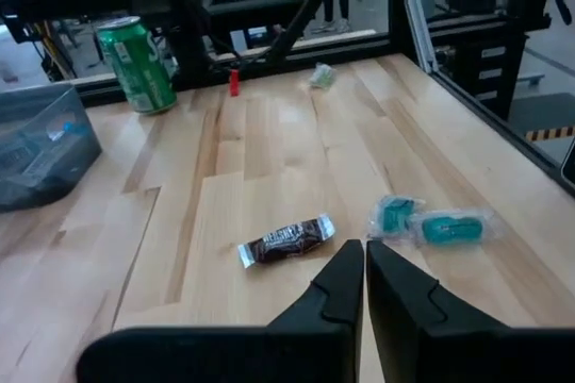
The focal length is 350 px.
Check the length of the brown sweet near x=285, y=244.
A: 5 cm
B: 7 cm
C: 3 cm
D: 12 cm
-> B
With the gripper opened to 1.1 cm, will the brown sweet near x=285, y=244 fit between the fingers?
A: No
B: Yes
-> A
